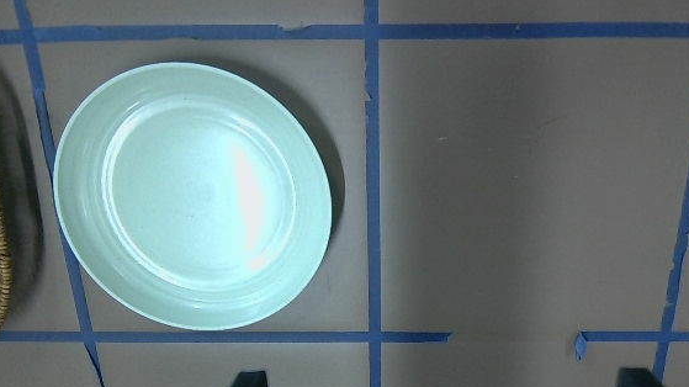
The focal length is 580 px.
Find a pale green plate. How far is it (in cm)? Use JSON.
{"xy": [194, 196], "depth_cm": 42.8}
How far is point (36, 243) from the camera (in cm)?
44.9
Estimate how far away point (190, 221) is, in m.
0.43
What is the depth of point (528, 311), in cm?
46.6
